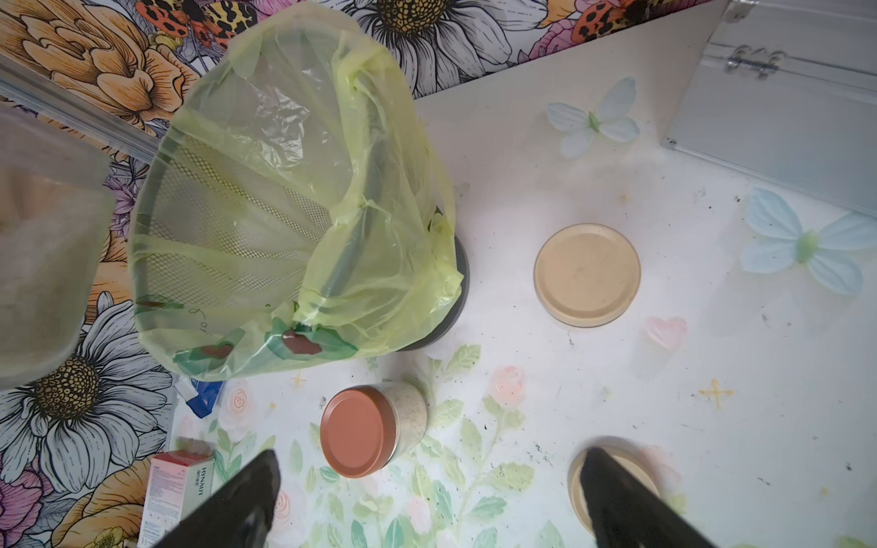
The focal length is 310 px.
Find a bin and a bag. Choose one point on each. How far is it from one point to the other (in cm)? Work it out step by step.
Bin: pixel (227, 213), depth ≈ 31.7 cm
Bag: pixel (380, 190), depth ≈ 16.5 cm
Offset across the image ≈ 18.4 cm
Depth offset = 31.7 - 16.5 = 15.2 cm
Straight-line distance = sqrt(offset across the image^2 + depth offset^2) = sqrt(18.4^2 + 15.2^2) = 23.9 cm
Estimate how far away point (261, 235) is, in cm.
33.8
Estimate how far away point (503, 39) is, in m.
0.427
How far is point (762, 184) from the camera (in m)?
0.314
